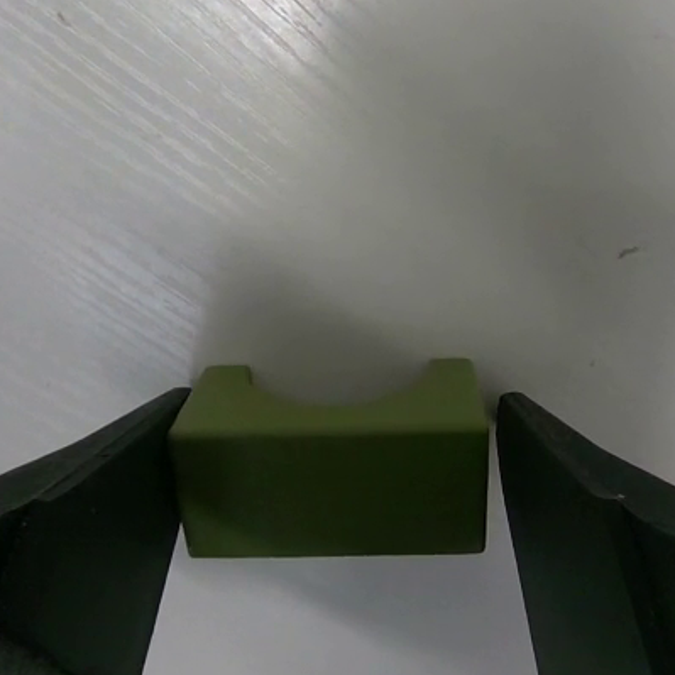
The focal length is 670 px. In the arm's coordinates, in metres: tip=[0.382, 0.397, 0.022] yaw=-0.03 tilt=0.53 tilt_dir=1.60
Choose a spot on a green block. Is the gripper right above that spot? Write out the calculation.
Green block: pixel (281, 477)
Where the gripper would land: (344, 405)
Gap right in the image ≈ -0.010 m
Gap up in the image ≈ -0.002 m
Image right, in the arm's axes = (cos(yaw), sin(yaw)) = (cos(-0.03), sin(-0.03)) = (1.000, -0.030)
Image up, in the arm's axes = (-sin(yaw), cos(yaw)) = (0.030, 1.000)
Move = gap right × image right + gap up × image up = -0.010 × (1.000, -0.030) + (-0.002) × (0.030, 1.000) = (-0.010, -0.002) m
New position = tip + move = (0.382, 0.397) + (-0.010, -0.002) = (0.372, 0.395) m
Distance to move = √((-0.010)² + (-0.002)²) = 0.010 m
Lined up (within 0.02 m)? 0.010 < 0.02, so yes
